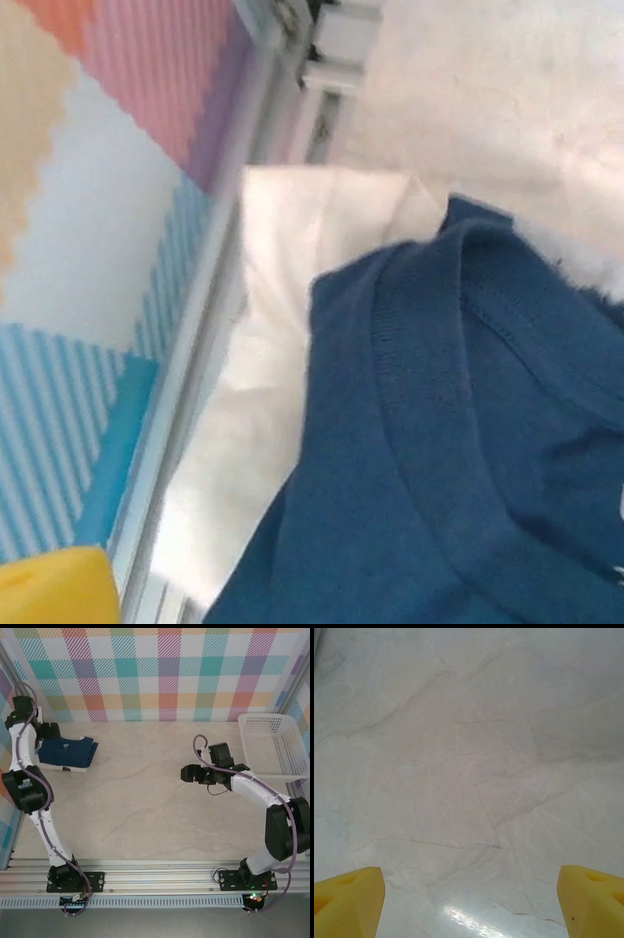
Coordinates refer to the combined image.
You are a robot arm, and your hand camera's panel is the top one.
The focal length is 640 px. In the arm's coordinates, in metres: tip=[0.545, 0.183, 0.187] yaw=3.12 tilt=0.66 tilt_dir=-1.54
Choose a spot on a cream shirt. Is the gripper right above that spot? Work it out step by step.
Cream shirt: pixel (288, 239)
Going straight down, the gripper lands at: (424, 537)
Gap right in the picture ~ -0.045 m
Gap up in the picture ~ 0.091 m
Picture right, in the arm's axes = (cos(yaw), sin(yaw)) = (cos(3.12), sin(3.12)) = (-1.000, 0.022)
Picture up, in the arm's axes = (-sin(yaw), cos(yaw)) = (-0.022, -1.000)
Move = gap right * picture right + gap up * picture up = -0.045 * (-1.000, 0.022) + 0.091 * (-0.022, -1.000) = (0.043, -0.092) m
Goal = tip + move = (0.545, 0.183) + (0.043, -0.092) = (0.588, 0.091) m
Distance to move = sqrt(0.043**2 + (-0.092)**2) = 0.102 m
Lined up (within 0.02 m)? 0.102 >= 0.02, so no
